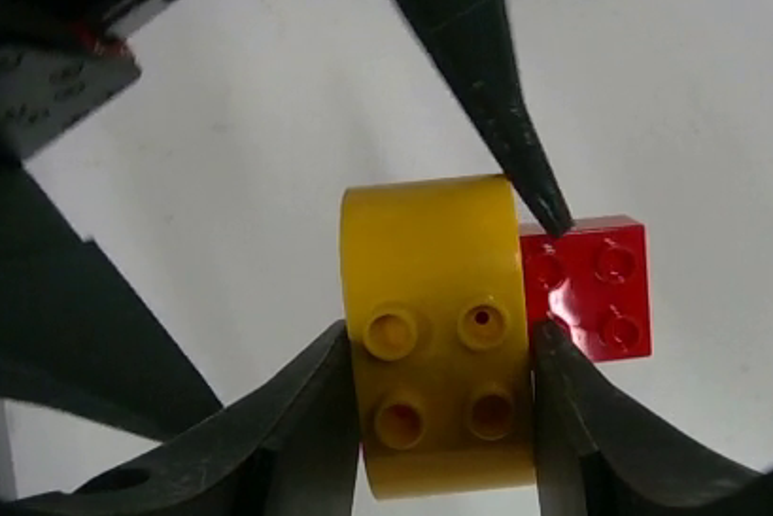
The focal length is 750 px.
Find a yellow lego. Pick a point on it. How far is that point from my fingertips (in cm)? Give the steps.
Where the fingertips would meet: at (450, 336), depth ≈ 14.9 cm
Yellow lego: at (431, 267), depth ≈ 13.1 cm
Forward = object depth - fingertip depth = 13.1 - 14.9 = -1.8 cm
Right of the fingertips ≈ -0.3 cm
Down from the fingertips ≈ -1.4 cm
Distance = sqrt(forward^2 + right^2 + down^2) = sqrt((-1.8)^2 + (-0.3)^2 + (-1.4)^2) = 2.3 cm
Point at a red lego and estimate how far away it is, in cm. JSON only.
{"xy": [588, 276], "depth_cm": 15.7}
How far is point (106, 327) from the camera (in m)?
0.160
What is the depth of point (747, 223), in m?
0.401
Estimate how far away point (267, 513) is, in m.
0.077
